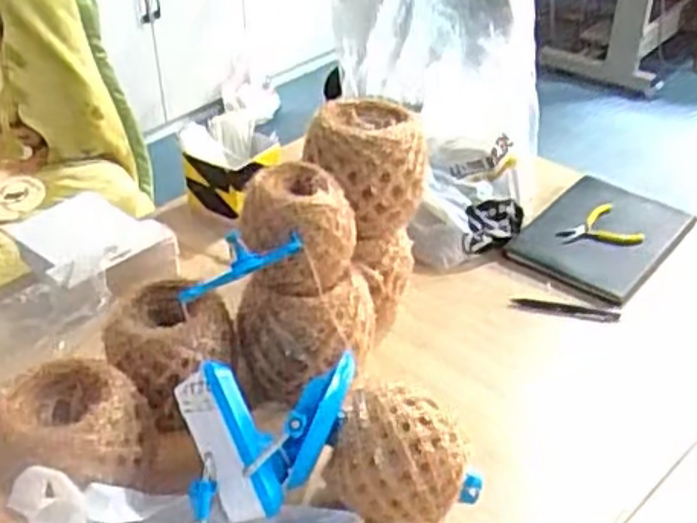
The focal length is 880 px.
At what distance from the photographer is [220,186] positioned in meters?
1.282

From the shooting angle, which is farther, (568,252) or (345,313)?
(568,252)

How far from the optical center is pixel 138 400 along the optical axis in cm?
86.1

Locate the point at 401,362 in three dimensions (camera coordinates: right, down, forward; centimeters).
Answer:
(6.5, 12.3, 107.2)

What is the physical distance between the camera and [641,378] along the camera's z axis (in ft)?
3.484

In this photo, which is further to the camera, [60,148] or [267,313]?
[60,148]

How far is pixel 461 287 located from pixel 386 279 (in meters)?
0.141

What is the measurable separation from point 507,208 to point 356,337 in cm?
40.1

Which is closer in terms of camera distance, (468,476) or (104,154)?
(468,476)

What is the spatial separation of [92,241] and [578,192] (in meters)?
0.714

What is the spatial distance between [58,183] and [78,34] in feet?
1.093

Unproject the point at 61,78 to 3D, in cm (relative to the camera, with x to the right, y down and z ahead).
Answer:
(-63.9, -40.8, 196.7)

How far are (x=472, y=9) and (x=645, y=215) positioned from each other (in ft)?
4.756

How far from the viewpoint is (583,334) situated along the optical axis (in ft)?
3.665

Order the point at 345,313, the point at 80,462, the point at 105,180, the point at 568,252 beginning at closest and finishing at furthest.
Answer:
the point at 80,462, the point at 345,313, the point at 568,252, the point at 105,180

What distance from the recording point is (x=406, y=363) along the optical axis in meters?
1.074

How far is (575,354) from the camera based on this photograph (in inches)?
43.07

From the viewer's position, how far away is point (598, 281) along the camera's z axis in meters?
1.180

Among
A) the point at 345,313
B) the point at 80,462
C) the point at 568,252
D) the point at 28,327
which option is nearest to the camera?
the point at 80,462

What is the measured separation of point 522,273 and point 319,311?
0.372 metres

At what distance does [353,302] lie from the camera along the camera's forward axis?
0.967 metres

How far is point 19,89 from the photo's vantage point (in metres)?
1.950

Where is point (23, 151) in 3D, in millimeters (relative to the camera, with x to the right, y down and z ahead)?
(-735, -248, 1995)
